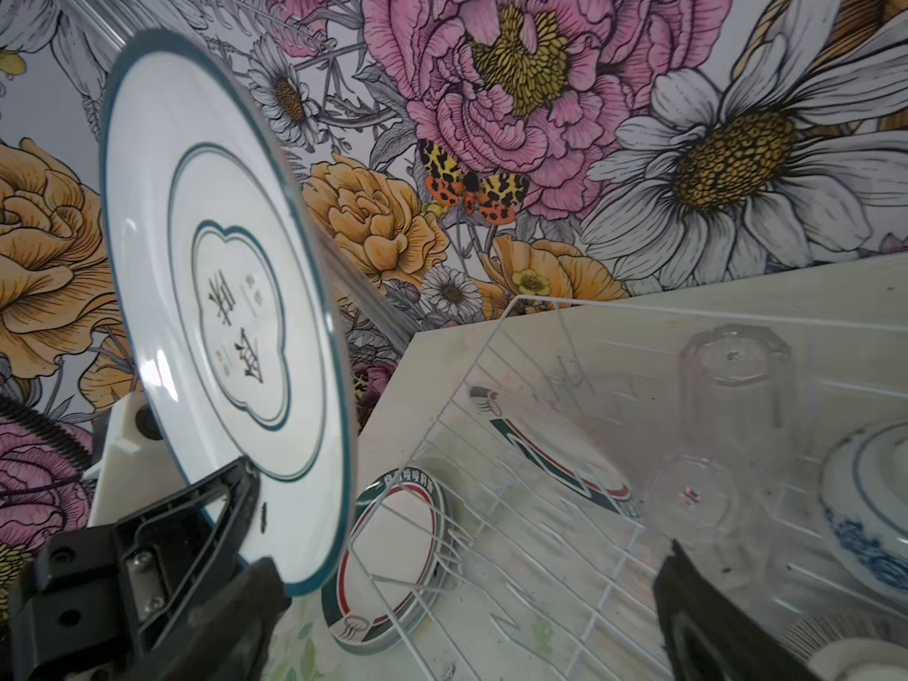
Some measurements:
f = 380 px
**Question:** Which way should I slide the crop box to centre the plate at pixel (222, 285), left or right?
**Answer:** left

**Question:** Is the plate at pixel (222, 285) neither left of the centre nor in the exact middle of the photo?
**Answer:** no

